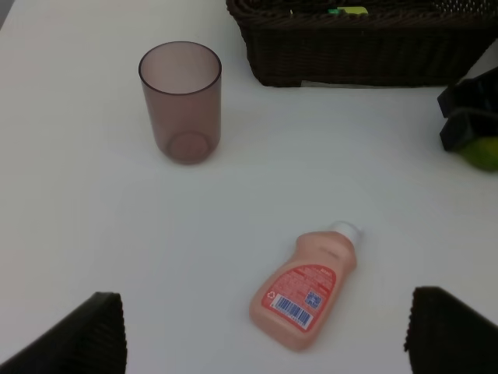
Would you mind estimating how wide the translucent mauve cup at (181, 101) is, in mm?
Around 64 mm
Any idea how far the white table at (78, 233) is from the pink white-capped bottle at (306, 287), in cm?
Around 20.4 cm
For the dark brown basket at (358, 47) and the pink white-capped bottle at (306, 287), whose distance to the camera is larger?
The dark brown basket
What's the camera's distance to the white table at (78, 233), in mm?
Around 415 mm
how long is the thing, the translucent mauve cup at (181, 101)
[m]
Around 0.111 m
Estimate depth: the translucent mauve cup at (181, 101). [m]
Around 0.385 m
